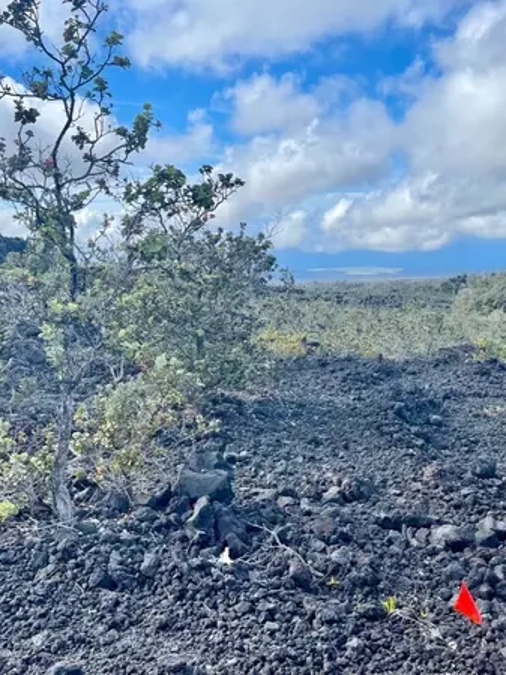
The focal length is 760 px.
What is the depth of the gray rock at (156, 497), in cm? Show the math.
Opposite edges: (143, 505), (171, 485)
Actual span ≈ 24.6 cm
Span in pixels = √((171 − 143)² + (505 − 485)²) = 34 px
Distance = focal length × actual span ÷ span in pixels = 760 × 24.6 ÷ 34 = 549.9 cm
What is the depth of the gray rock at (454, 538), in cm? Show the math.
Opposite edges: (429, 534), (473, 540)
Actual span ≈ 29.8 cm
Span in pixels = √((473 − 429)² + (540 − 534)²) = 44 px
Distance = focal length × actual span ÷ span in pixels = 760 × 29.8 ÷ 44 = 514.7 cm
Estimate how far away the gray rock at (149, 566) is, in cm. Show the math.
Opposite edges: (155, 551), (145, 577)
Actual span ≈ 16.8 cm
Span in pixels = √((155 − 145)² + (577 − 551)²) = 28 px
Distance = focal length × actual span ÷ span in pixels = 760 × 16.8 ÷ 28 = 456.0 cm
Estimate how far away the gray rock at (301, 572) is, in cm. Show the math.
Opposite edges: (289, 562), (310, 588)
Actual span ≈ 19.7 cm
Span in pixels = √((310 − 289)² + (588 − 562)²) = 33 px
Distance = focal length × actual span ÷ span in pixels = 760 × 19.7 ÷ 33 = 453.7 cm
